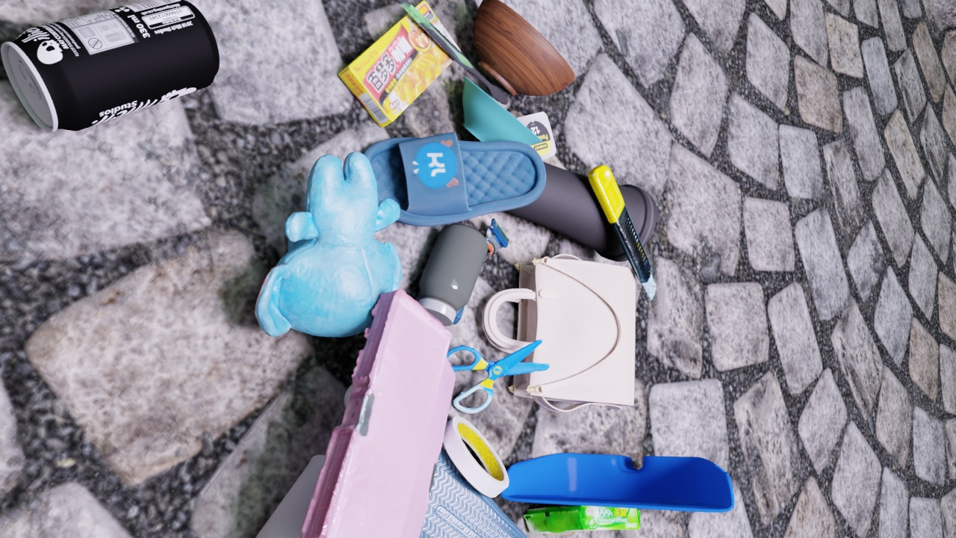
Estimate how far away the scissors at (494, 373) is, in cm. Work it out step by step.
Edge pixels: (452, 366), (549, 366)
Actual size across the view ≈ 11.1 cm
Size in the image = 549 − 452 = 97 px
Focal length ≈ 690 px
Depth = focal length × actual size ÷ size in the image = 690 × 11.1 ÷ 97 = 79.0 cm
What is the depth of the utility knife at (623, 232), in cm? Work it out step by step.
Edge pixels: (595, 166), (654, 294)
Actual size across the view ≈ 17.6 cm
Size in the image = √((654 − 595)² + (294 − 166)²) = 141 px
Depth = focal length × actual size ÷ size in the image = 690 × 17.6 ÷ 141 = 86.1 cm
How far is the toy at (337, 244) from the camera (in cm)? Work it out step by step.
Edge pixels: (351, 153), (281, 335)
Actual size across the view ≈ 18.6 cm
Size in the image = √((351 − 281)² + (335 − 153)²) = 195 px
Depth = focal length × actual size ÷ size in the image = 690 × 18.6 ÷ 195 = 65.8 cm
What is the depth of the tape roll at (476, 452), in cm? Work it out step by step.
Edge pixels: (447, 421), (500, 493)
Actual size across the view ≈ 9.7 cm
Size in the image = √((500 − 447)² + (493 − 421)²) = 89 px
Depth = focal length × actual size ÷ size in the image = 690 × 9.7 ÷ 89 = 75.2 cm
